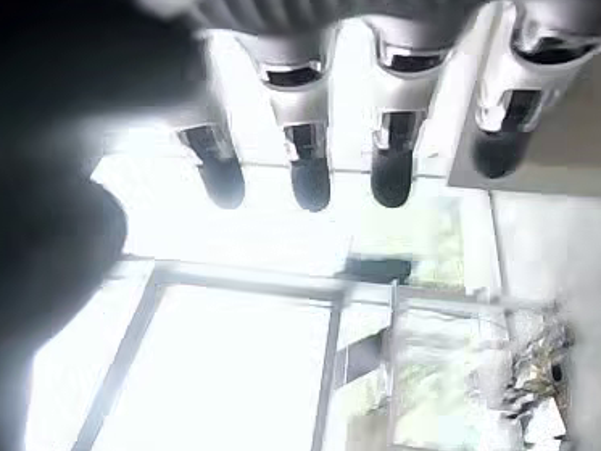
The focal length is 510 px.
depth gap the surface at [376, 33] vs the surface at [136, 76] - 4.1 centimetres
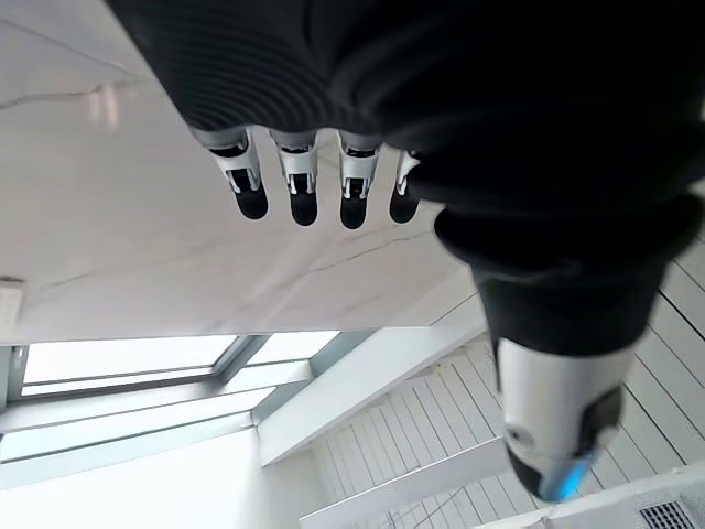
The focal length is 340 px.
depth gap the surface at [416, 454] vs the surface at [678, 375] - 85.8 centimetres
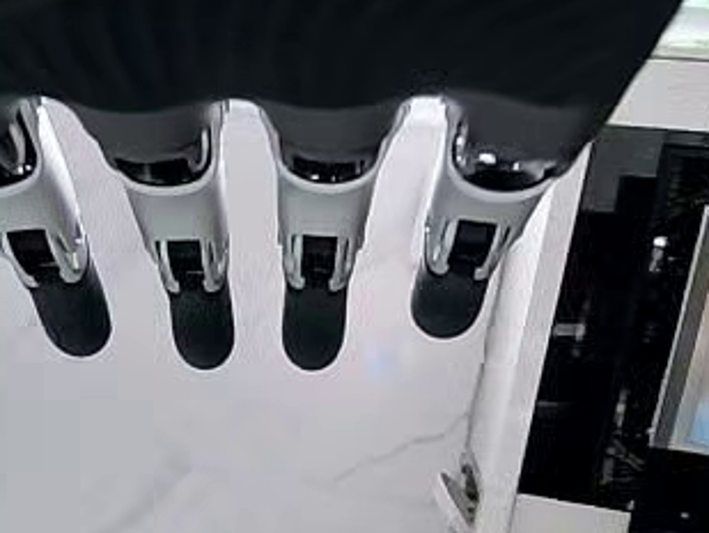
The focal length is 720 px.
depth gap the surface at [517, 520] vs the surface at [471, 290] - 68.1 centimetres
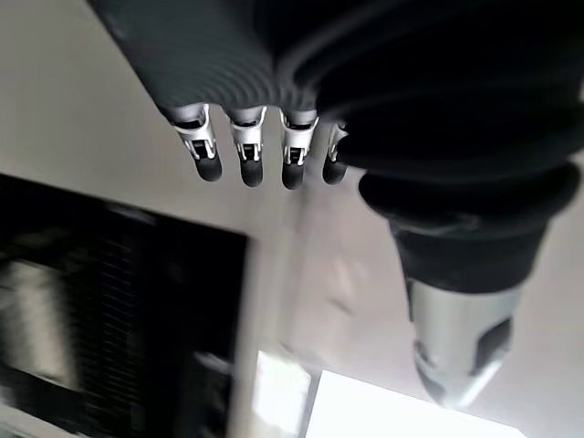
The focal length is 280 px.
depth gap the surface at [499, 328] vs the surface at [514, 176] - 2.1 centimetres
